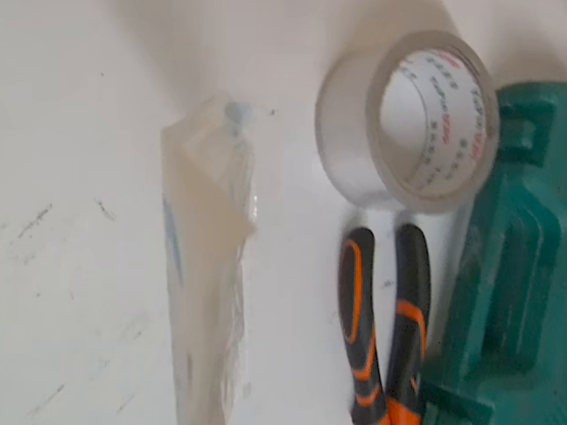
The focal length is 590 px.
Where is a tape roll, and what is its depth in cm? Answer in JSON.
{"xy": [407, 101], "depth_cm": 37.0}
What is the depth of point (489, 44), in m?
0.403
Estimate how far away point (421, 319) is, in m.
0.344
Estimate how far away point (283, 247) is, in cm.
33.1
